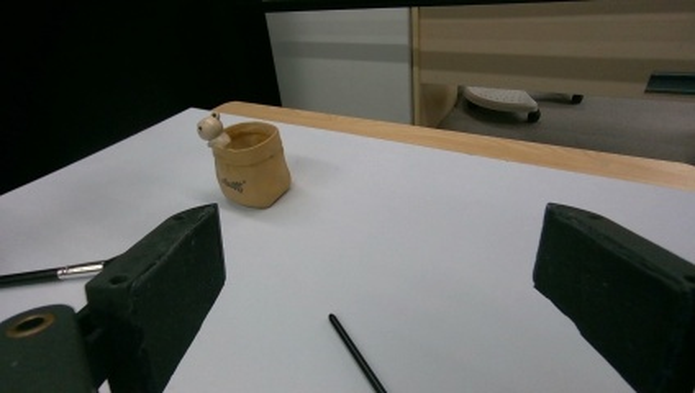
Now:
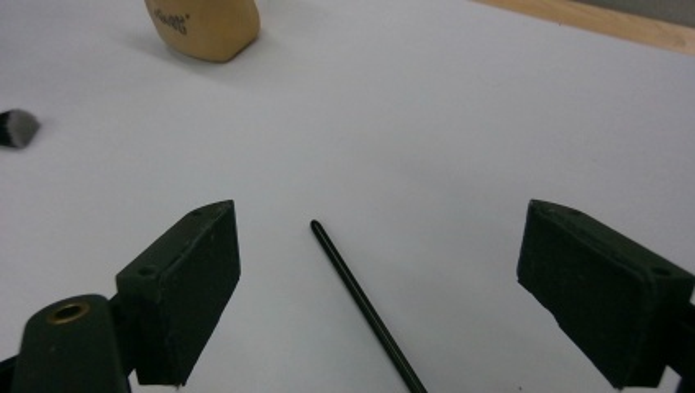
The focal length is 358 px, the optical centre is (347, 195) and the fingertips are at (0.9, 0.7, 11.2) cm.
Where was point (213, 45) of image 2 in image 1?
[260, 196]
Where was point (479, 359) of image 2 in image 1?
out of view
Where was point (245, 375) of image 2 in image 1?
out of view
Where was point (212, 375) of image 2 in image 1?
out of view
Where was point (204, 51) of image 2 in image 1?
[253, 201]
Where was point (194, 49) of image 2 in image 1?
[246, 201]
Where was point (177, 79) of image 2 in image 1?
[234, 221]
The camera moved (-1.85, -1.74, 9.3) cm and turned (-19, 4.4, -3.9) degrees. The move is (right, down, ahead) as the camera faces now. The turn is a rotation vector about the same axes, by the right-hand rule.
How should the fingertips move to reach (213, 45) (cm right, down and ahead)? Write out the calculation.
In image 1: (260, 196)
Lens distortion: small, but the parallax is too slight for a reliable depth
Depth ~ 26.8 cm
Right of the camera ~ -10.1 cm
Down from the camera ~ -11.4 cm
Offset = (right, down, depth) - fingertips = (-10.1, -11.4, 26.8) - (0.9, 0.7, 11.2) = (-11.0, -12.1, 15.6) cm
Between the fingers? no
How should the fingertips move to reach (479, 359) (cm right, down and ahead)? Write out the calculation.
In image 1: out of view, so can't triangulate
Depth ~ 15.3 cm
Right of the camera = (x - centre x) * depth / focal length = (479 - 347) * 15.3 / 358 = 5.6 cm
Down from the camera = (y - centre y) * depth / focal length = (359 - 195) * 15.3 / 358 = 7.0 cm
Offset = (right, down, depth) - fingertips = (5.6, 7.0, 15.3) - (0.9, 0.7, 11.2) = (4.7, 6.3, 4.1) cm
Between the fingers? no
